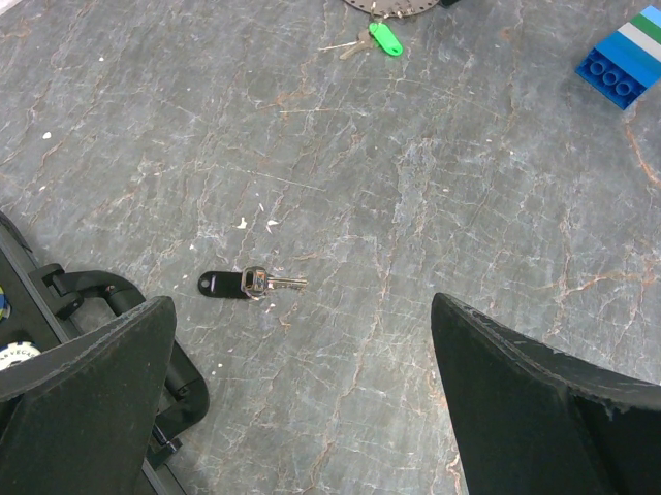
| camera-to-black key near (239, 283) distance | 14 inches |
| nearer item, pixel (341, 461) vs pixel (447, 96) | Pixel (341, 461) |
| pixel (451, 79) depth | 18 inches |
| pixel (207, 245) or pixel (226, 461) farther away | Pixel (207, 245) |
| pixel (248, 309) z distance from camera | 14 inches |
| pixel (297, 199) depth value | 15 inches |
